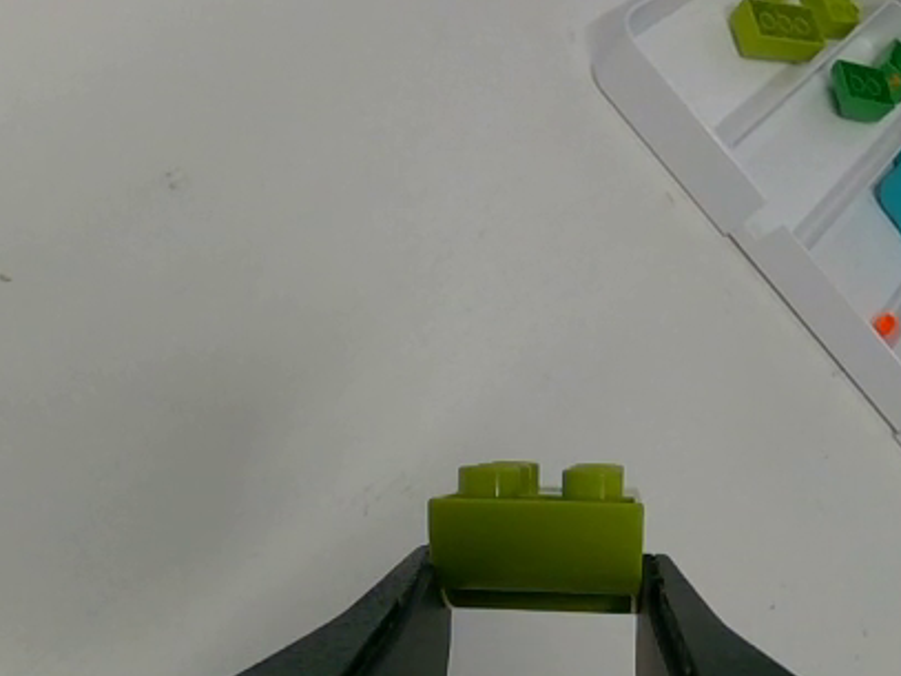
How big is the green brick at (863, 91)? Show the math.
Real size: about 3.8 cm
Opposite edges: (863, 65), (863, 120)
Apparent size = 120 - 65 = 55 px
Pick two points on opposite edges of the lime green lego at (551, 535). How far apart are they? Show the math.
Real size: about 3.1 cm
Opposite edges: (429, 532), (639, 538)
Apparent size = sqrt((639 - 429)^2 + (538 - 532)^2) = 210 px
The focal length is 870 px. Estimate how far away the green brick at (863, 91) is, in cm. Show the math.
Depth = focal length * real size / apparent size = 870 * 3.8 / 55 = 60.1 cm
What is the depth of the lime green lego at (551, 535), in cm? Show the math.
Depth = focal length * real size / apparent size = 870 * 3.1 / 210 = 12.8 cm
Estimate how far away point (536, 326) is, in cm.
45.5
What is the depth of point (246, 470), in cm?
36.7
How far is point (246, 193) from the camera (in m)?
0.401
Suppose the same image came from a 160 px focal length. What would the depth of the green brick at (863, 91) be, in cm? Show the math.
Depth = focal length * real size / apparent size = 160 * 3.8 / 55 = 11.1 cm
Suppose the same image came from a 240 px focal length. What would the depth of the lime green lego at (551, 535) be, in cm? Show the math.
Depth = focal length * real size / apparent size = 240 * 3.1 / 210 = 3.5 cm
